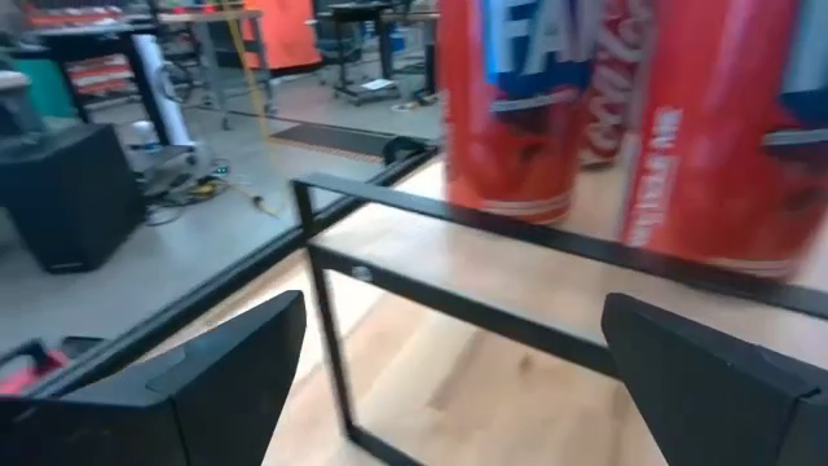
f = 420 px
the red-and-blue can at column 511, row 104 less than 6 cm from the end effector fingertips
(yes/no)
no
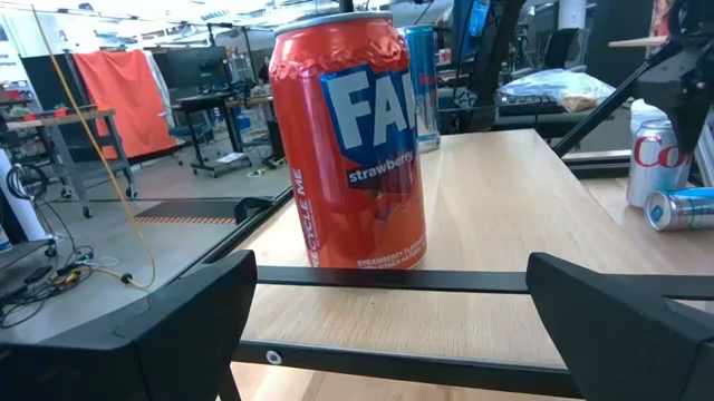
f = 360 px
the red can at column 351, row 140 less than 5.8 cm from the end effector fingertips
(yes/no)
no
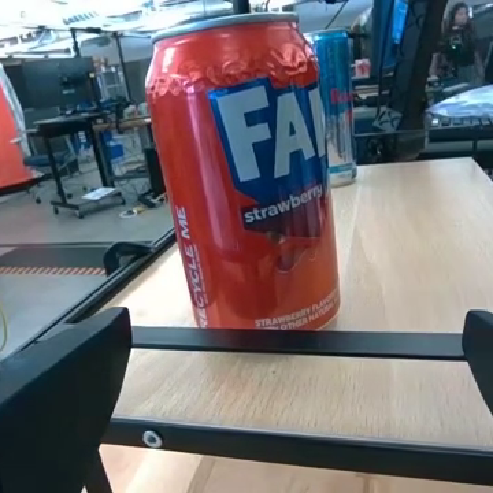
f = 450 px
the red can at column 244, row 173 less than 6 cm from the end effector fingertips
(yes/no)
no
